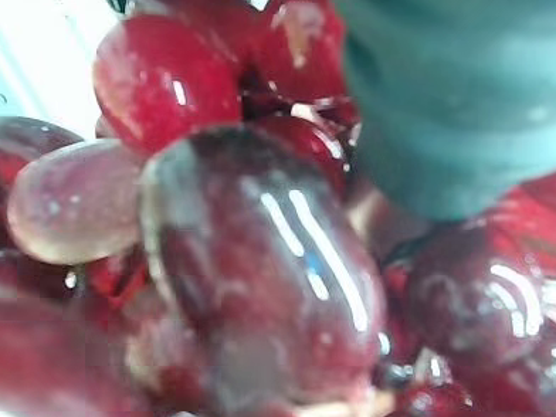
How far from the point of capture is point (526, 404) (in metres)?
0.072

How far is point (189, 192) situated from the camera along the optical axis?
0.200 feet

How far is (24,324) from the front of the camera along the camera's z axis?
0.211 feet

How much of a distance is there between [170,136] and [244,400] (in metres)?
0.043

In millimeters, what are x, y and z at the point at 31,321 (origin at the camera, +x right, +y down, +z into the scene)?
(-37, 17, 66)

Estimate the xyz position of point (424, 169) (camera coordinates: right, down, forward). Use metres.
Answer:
(0.021, -0.005, 0.063)

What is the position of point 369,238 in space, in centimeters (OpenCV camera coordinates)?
(1.6, 0.5, 7.5)

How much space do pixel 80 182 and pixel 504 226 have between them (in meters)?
0.072

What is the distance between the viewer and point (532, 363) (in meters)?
0.072

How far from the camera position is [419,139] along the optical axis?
0.198 ft

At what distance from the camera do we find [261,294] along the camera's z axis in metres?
0.060

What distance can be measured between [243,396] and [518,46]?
5.7 cm

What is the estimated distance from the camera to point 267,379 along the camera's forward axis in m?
0.064

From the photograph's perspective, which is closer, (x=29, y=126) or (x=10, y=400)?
(x=10, y=400)

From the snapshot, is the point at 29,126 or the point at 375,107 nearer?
the point at 375,107

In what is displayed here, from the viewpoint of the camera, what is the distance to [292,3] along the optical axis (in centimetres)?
7.1

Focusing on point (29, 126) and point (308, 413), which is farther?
point (29, 126)

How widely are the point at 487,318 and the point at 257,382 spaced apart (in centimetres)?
3.7

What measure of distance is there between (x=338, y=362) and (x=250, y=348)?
1.3cm

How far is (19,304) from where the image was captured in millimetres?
68
